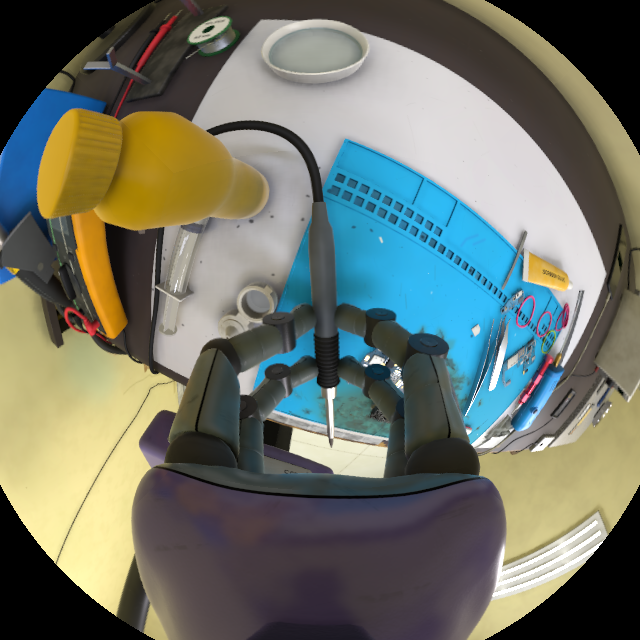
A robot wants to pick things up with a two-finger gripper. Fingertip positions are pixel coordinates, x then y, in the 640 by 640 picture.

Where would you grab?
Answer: [[187, 57], [247, 24]]

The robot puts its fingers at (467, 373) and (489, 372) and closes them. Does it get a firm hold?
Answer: Yes

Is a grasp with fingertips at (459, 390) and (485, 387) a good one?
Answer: Yes

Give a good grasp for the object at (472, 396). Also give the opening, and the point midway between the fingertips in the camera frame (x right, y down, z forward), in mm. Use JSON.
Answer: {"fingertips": [[468, 375], [488, 371]], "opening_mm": 32, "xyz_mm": [179, 60, 193]}

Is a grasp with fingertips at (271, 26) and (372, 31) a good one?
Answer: No

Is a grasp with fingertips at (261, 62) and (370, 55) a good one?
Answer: Yes

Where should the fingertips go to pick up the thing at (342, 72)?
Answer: [[261, 63], [370, 56]]

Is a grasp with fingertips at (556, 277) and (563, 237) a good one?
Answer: No

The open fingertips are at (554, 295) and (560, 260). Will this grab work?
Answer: Yes

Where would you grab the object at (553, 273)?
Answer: [[539, 293], [547, 251]]

